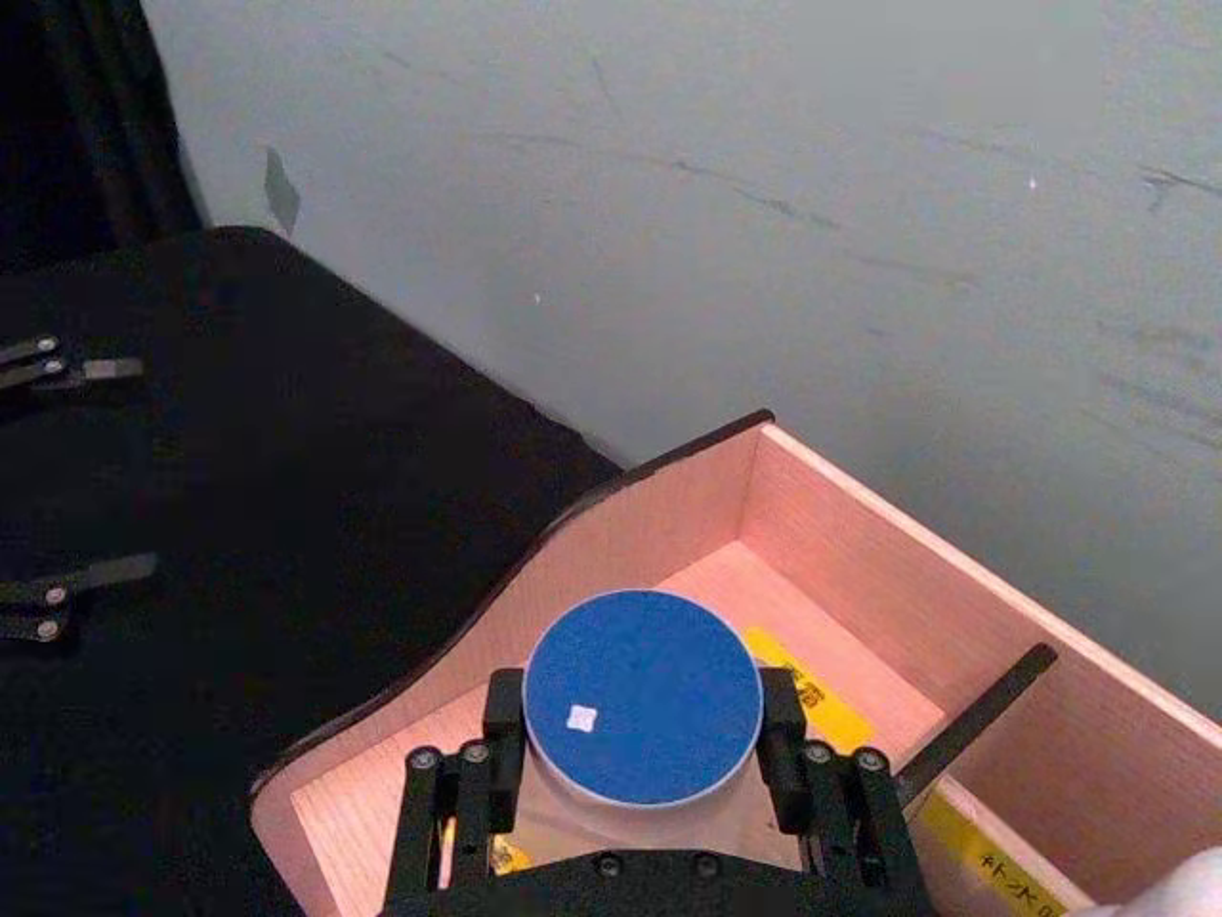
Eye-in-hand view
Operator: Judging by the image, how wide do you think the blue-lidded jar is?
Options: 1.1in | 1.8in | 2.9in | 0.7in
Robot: 1.8in
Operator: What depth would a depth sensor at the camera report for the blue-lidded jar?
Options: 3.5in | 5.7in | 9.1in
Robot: 5.7in
